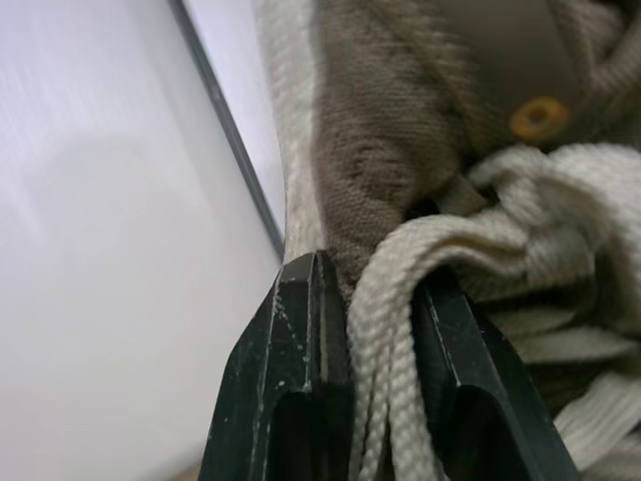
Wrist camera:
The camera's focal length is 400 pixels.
- camera-to-point at 583,404 distance: 75 millimeters
- the point at 544,142 camera range: 71 millimeters
- distance camera to the point at 266,303: 70 millimeters
- range to the point at 397,59: 69 millimeters
- camera depth of the point at 341,69: 74 millimeters
- distance between the point at 397,59 and the point at 437,34: 8 millimeters
- the point at 369,382 distance to camera: 64 millimeters
